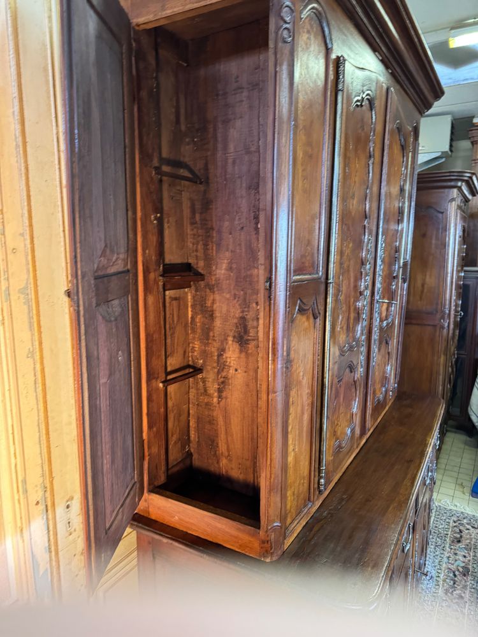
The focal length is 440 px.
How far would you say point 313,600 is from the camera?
3.44ft

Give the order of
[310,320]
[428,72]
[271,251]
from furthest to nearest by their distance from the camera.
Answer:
[428,72] → [310,320] → [271,251]

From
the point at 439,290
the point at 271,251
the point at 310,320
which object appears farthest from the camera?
the point at 439,290

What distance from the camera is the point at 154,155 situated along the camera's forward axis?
3.93 feet

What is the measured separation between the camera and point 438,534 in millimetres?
2502

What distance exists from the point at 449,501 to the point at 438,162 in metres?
2.95

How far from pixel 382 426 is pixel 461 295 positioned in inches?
85.6

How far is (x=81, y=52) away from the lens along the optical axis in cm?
81

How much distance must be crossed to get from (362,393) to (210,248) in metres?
0.87

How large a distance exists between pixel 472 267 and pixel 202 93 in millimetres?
3148

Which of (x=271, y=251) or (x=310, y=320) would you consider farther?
(x=310, y=320)

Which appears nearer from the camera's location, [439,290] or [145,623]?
[145,623]

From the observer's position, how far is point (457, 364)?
3.84 metres

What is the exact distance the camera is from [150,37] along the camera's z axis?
116cm

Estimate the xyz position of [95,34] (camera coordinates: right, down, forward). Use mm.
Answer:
(-286, -567, 875)

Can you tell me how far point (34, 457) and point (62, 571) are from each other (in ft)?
1.03

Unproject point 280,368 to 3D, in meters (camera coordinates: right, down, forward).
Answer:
(0.10, 0.12, 1.02)

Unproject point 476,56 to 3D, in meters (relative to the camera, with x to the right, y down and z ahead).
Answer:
(1.49, -1.64, 2.74)

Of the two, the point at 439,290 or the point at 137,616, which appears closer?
the point at 137,616

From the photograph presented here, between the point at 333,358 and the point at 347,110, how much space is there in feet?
2.38

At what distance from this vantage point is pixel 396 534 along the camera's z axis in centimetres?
129

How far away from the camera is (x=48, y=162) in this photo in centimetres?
96

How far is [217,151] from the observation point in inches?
51.3
